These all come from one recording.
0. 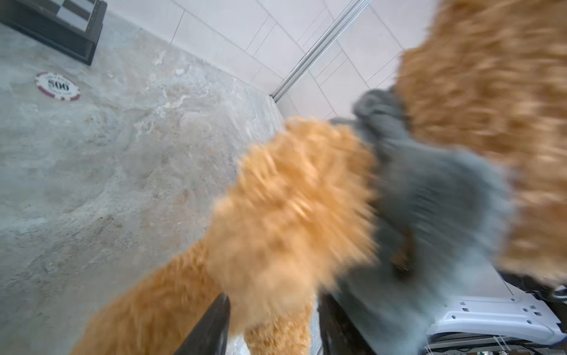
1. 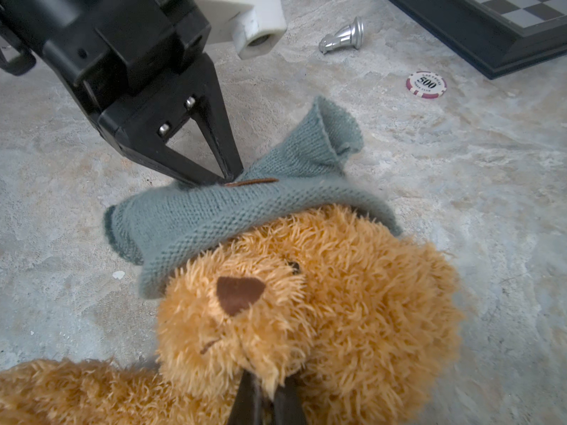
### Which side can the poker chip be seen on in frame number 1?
right

